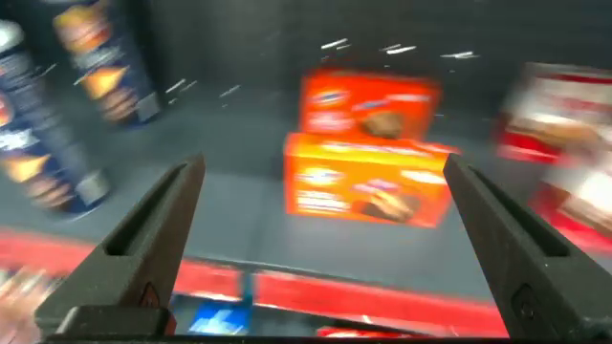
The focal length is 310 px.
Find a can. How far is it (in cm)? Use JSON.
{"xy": [98, 42], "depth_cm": 41.0}
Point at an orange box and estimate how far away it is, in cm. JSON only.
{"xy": [366, 180], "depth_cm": 35.4}
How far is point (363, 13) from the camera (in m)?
0.435
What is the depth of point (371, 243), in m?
0.383
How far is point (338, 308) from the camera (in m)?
0.356
